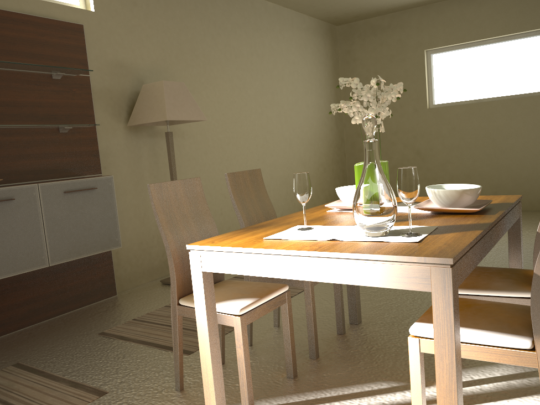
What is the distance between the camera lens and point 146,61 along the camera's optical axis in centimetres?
458

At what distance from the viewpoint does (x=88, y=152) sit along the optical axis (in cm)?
401

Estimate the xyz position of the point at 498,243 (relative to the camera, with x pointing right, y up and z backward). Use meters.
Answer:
(2.31, -0.41, -4.93)

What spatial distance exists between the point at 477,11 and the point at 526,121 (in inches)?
64.6

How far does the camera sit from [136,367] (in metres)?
2.71

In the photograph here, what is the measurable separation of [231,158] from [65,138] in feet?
6.91

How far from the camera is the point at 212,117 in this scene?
533 centimetres

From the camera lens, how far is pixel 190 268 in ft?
7.77

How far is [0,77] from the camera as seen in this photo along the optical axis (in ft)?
11.3

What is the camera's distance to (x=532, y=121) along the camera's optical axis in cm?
649

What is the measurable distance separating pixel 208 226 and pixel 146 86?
220cm

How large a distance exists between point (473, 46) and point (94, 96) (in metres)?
5.27

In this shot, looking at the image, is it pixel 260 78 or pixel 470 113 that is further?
pixel 470 113

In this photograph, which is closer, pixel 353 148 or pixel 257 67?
pixel 257 67

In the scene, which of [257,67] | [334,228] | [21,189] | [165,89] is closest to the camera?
[334,228]

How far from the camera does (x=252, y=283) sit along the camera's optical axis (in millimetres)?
2417

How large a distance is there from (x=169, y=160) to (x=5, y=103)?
1.37 meters

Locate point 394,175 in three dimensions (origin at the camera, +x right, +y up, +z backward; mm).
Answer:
(1948, 427, -7642)

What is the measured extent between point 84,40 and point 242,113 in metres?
2.14

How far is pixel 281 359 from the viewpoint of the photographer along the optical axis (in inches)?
104

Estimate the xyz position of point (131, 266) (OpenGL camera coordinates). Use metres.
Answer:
(-1.24, -0.58, -4.41)

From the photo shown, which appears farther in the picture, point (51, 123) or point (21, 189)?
point (51, 123)

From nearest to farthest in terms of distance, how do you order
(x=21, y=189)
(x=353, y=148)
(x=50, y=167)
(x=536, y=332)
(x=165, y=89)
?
(x=536, y=332)
(x=21, y=189)
(x=50, y=167)
(x=165, y=89)
(x=353, y=148)
